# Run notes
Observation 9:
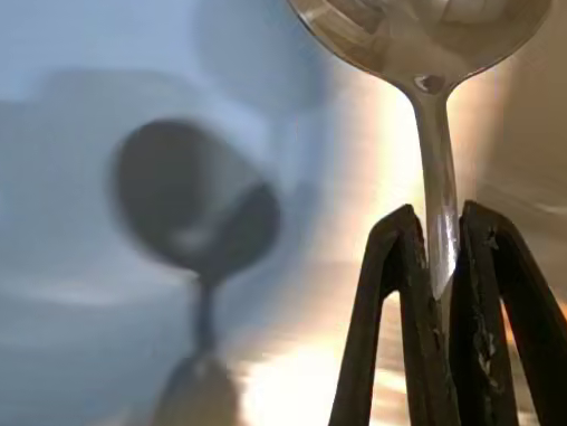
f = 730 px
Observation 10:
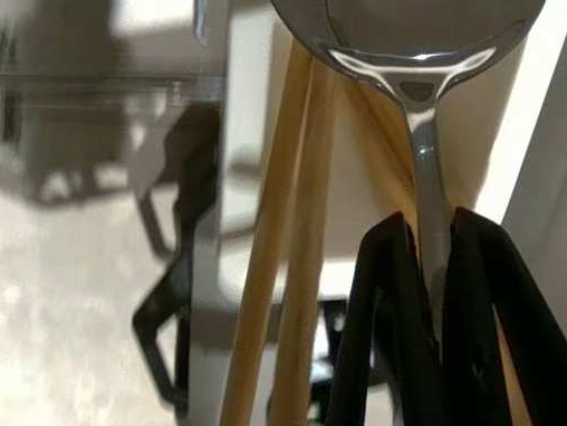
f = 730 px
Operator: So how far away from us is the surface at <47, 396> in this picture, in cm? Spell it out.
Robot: One hundred two centimetres.
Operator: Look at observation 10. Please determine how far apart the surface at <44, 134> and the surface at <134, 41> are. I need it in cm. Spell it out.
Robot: Fourteen centimetres.
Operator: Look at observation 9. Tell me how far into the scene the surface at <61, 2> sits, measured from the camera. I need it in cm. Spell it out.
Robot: Twenty-five centimetres.
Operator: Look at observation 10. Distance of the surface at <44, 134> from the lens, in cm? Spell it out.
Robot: Eighty centimetres.
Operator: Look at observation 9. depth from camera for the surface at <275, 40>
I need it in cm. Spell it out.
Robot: Twenty-five centimetres.
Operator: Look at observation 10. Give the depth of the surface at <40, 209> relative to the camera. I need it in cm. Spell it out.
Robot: Eighty-five centimetres.
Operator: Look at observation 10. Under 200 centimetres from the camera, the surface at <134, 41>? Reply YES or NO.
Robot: YES.
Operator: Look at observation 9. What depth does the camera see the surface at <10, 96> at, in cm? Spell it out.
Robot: Twenty-four centimetres.
